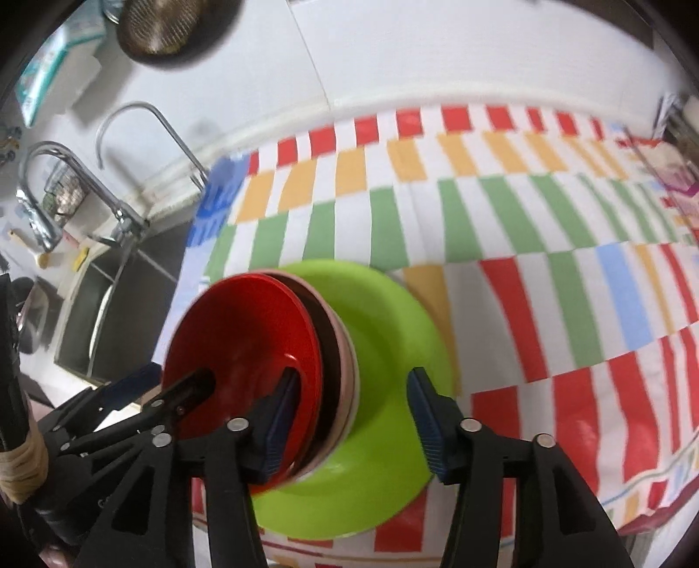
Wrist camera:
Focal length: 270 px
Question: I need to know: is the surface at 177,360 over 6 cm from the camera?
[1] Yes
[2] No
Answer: 1

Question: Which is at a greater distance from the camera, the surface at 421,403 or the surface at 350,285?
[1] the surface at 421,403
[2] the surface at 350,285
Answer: 2

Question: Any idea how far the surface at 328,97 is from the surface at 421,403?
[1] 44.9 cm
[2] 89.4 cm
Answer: 1

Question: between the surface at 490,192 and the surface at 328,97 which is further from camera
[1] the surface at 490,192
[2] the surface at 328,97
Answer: 2

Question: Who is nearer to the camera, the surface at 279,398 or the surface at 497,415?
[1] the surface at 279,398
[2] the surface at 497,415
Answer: 1

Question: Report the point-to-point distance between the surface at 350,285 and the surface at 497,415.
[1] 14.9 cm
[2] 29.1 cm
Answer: 1

